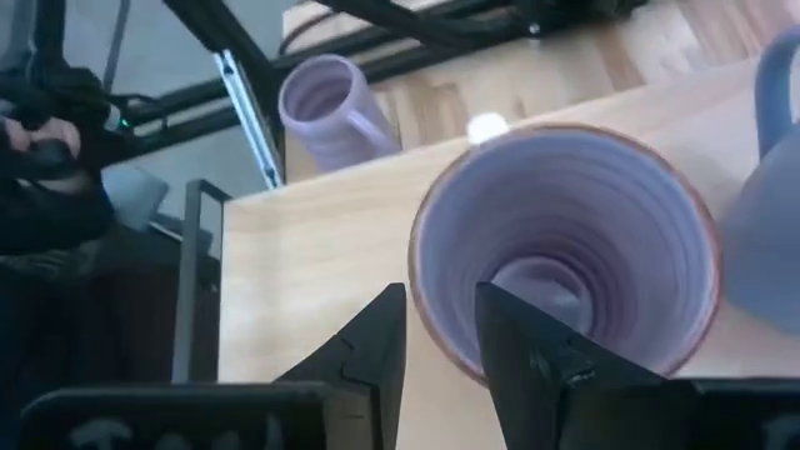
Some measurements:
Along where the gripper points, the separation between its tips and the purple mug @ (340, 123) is 264mm.
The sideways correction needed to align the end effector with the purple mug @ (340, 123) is 63mm left.
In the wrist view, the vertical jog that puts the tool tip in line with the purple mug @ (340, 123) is 18mm up.
